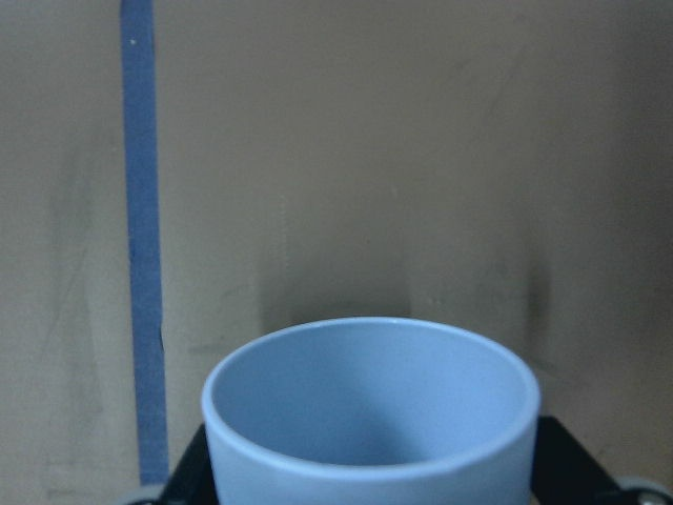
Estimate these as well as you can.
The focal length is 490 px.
Q: Please report the distance between the lens and the surface at (555, 426). Roughly is fine.
A: about 136 mm
Q: Please report the distance between the lens and the surface at (604, 249). Roughly is fine.
A: about 157 mm
Q: Please report the distance between the lens and the surface at (466, 347). Roughly is fine.
A: about 145 mm
Q: Please report the distance between the lens and the surface at (504, 121). Roughly is fine.
A: about 152 mm
Q: Please report the distance between the lens and the surface at (3, 87). Roughly is fine.
A: about 150 mm
Q: Please report the distance between the lens and the surface at (105, 218). Roughly is fine.
A: about 155 mm
Q: What depth would a depth sensor at the camera report for the surface at (283, 248)? Roughly is fine.
A: about 156 mm
Q: Please give distance of the surface at (466, 347) from the surface at (3, 87). Roughly is fine.
A: about 163 mm
